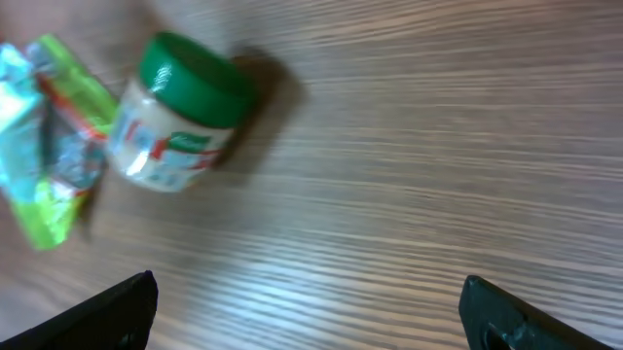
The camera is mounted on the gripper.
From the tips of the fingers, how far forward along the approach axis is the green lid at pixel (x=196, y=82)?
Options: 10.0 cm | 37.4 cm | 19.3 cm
10.0 cm
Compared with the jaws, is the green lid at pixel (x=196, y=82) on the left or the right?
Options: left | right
left
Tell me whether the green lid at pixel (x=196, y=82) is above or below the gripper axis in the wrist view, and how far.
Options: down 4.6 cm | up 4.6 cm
up 4.6 cm
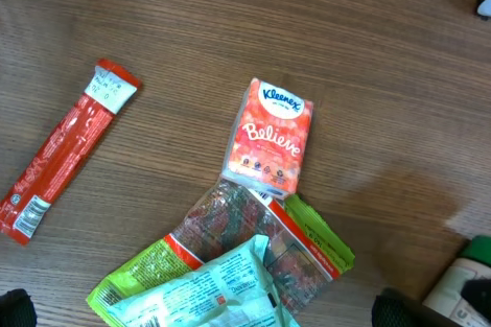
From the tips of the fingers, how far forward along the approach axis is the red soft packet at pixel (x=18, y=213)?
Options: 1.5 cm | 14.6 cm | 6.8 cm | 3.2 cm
14.6 cm
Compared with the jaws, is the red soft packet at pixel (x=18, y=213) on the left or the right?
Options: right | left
left
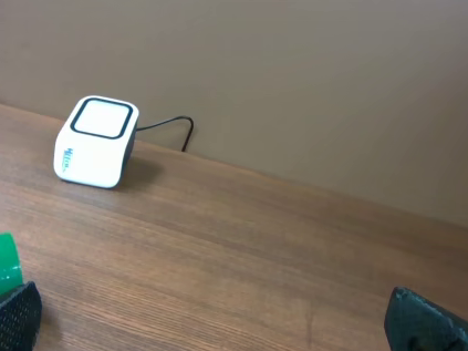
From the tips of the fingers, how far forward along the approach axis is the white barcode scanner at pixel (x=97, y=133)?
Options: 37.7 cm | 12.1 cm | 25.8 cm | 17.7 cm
37.7 cm
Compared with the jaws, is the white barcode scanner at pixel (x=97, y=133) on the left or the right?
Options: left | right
left
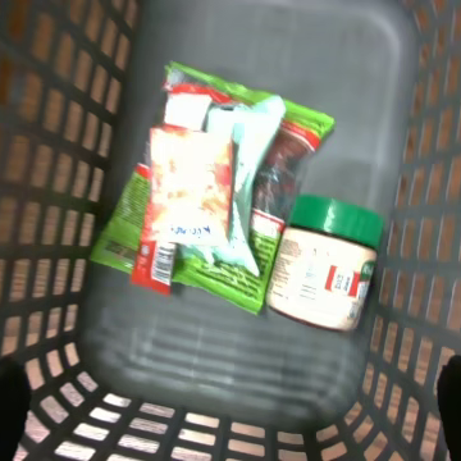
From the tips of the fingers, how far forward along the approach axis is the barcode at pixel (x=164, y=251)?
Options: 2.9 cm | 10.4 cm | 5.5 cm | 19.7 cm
19.7 cm
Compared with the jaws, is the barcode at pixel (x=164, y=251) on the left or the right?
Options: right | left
left
